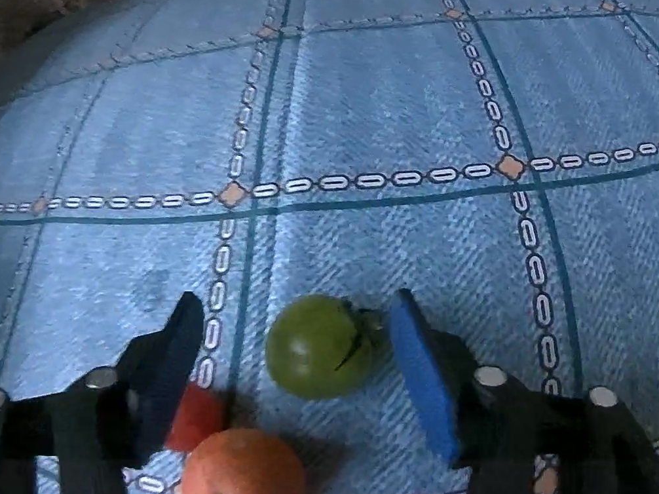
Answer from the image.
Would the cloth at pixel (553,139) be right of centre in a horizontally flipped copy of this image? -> No.
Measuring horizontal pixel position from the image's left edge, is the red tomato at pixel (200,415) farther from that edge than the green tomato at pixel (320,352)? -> No.
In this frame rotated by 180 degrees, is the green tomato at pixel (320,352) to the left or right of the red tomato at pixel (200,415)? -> Left.
